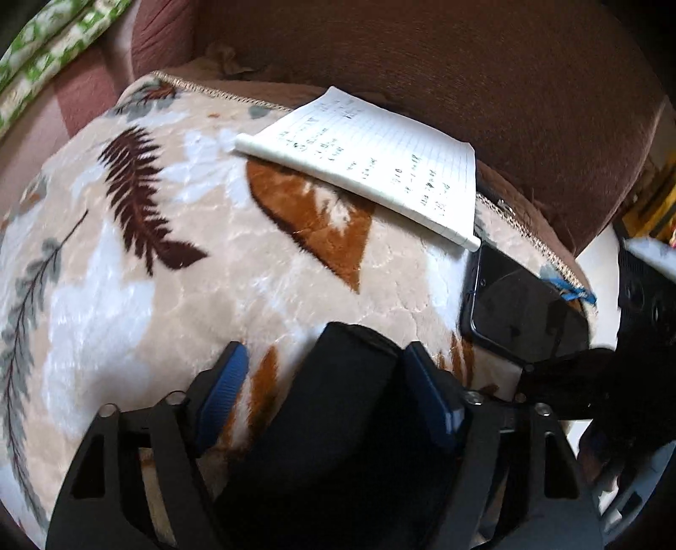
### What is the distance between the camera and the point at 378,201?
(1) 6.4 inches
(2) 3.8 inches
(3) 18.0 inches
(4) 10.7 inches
(1) 6.4 inches

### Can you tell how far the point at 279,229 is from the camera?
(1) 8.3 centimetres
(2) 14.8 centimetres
(2) 14.8 centimetres

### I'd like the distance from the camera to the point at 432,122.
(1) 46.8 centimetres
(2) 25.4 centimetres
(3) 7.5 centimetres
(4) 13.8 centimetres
(2) 25.4 centimetres

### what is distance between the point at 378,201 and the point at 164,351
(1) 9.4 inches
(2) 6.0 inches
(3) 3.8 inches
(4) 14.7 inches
(2) 6.0 inches

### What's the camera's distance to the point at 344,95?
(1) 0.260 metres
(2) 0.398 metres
(1) 0.260 metres

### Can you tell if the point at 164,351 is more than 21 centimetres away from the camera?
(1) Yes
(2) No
(2) No

